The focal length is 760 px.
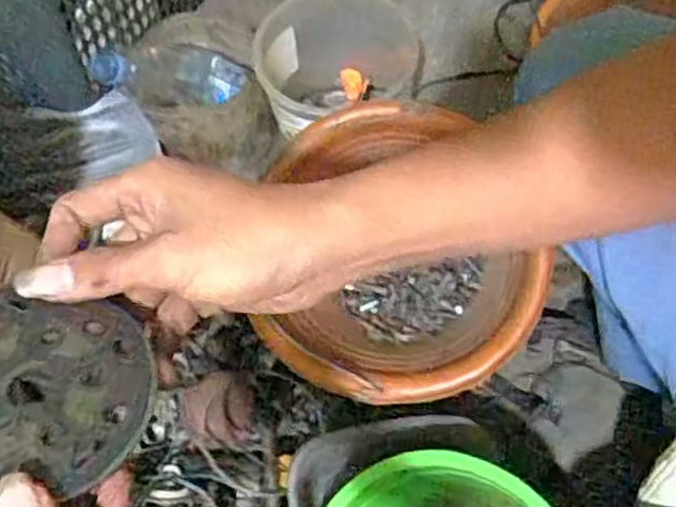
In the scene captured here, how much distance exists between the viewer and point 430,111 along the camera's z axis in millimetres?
656

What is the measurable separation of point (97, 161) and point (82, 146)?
0.024 m

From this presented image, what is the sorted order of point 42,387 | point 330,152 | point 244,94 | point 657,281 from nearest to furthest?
point 42,387 → point 657,281 → point 330,152 → point 244,94

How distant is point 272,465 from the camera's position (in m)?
0.702

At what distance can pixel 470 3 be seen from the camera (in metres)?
1.008

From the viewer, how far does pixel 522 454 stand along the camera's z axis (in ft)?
2.426

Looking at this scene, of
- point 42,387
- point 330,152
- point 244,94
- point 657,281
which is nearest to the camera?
point 42,387

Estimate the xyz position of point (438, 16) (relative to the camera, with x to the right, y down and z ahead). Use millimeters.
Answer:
(137, -325, 1000)

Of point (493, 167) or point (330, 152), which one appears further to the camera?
point (330, 152)

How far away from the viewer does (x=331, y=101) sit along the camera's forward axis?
3.093 feet

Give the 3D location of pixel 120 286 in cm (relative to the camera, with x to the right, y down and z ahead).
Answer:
(-9.4, 1.2, 34.5)

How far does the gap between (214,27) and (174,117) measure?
13.9 cm

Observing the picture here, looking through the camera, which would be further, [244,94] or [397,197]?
[244,94]

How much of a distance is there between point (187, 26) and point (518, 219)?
23.95 inches

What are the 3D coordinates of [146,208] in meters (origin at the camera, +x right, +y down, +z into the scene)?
(-0.086, -0.022, 0.355)

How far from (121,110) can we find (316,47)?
0.238 metres

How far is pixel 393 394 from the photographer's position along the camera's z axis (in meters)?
0.643

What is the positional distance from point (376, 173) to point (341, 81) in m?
0.604

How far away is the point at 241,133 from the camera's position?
838mm

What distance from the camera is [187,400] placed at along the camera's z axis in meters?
0.704

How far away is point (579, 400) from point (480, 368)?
7.12 inches

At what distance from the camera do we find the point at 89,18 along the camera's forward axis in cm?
80.6
